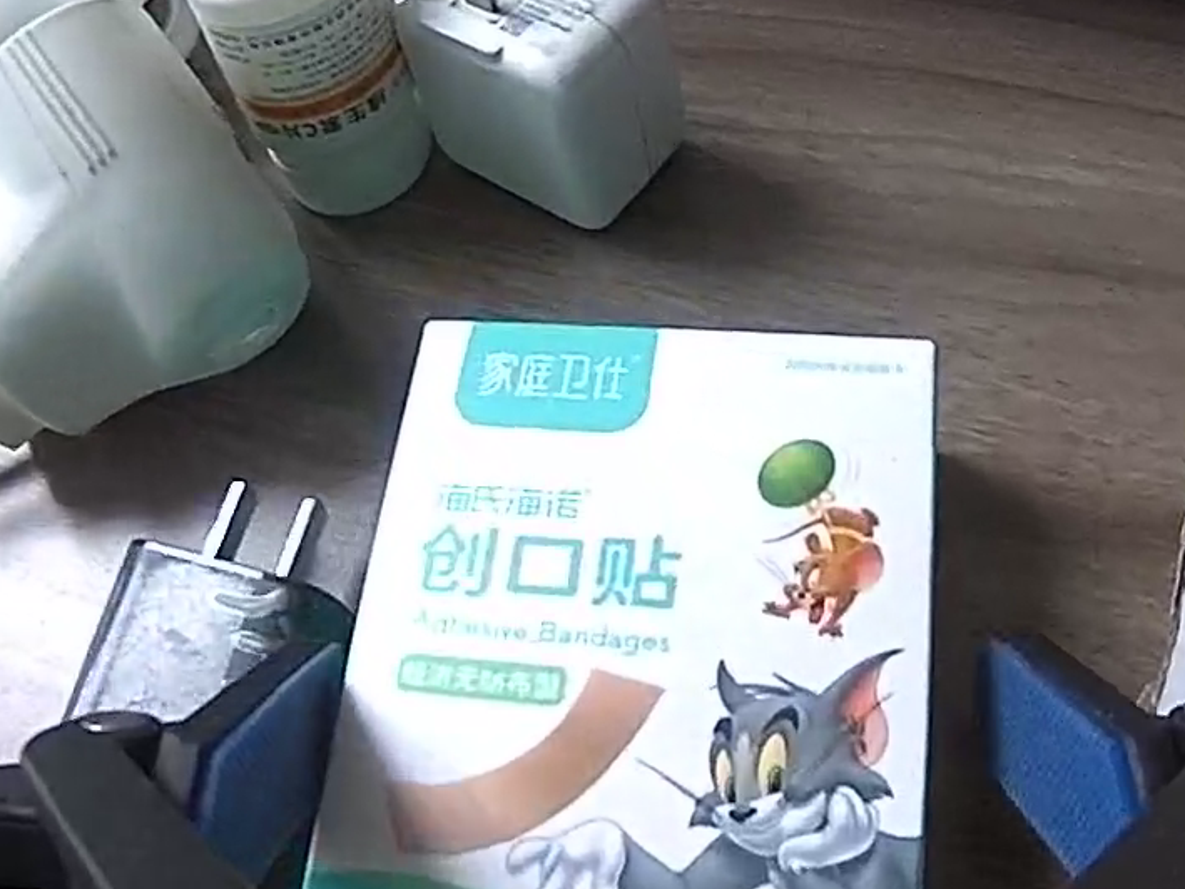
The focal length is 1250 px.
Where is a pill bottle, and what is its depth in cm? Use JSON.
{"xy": [306, 44], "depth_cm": 18.6}
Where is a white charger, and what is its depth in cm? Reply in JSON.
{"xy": [540, 86], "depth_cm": 18.4}
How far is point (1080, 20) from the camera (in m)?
0.233
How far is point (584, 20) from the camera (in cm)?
18.5
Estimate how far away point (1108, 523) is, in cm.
17.5
